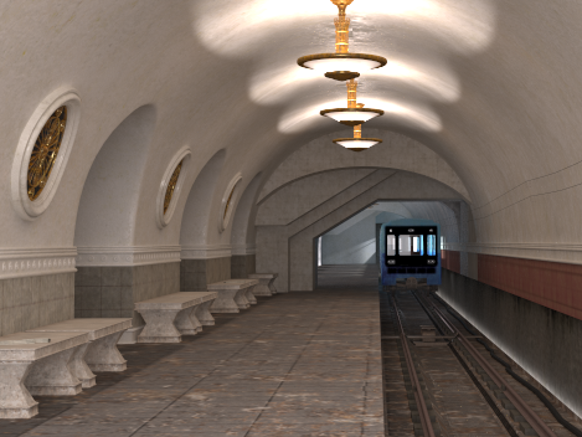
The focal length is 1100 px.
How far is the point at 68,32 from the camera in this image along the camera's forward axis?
9.02 meters

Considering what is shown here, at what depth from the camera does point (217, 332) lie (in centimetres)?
1585

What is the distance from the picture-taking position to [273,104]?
18820 millimetres

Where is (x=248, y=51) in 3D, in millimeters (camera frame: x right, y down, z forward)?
(-533, -2123, 13986)

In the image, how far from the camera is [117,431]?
7.61 metres

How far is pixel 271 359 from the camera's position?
12.1m

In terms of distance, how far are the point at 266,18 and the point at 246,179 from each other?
35.1ft

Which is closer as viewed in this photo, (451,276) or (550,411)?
(550,411)

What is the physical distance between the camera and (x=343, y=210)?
29.0 meters

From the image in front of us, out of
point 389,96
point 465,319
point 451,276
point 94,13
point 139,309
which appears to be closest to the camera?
point 94,13

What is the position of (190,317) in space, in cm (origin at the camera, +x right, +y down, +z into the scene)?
(-142, 140, 1599)

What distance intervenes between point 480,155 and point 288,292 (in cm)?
919

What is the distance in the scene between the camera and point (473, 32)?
40.3ft

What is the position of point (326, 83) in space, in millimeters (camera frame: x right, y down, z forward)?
(615, -2299, 18708)

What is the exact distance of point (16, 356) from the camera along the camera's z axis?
8.23 metres

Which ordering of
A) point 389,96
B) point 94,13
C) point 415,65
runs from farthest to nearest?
1. point 389,96
2. point 415,65
3. point 94,13

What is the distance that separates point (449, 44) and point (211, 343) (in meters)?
4.81

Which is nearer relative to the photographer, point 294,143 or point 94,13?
point 94,13

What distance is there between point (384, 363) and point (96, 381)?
36.8 ft

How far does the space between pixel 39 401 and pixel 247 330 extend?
277 inches

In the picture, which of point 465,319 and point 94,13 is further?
point 465,319

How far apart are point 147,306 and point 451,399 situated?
5.27 metres

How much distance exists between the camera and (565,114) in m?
11.9
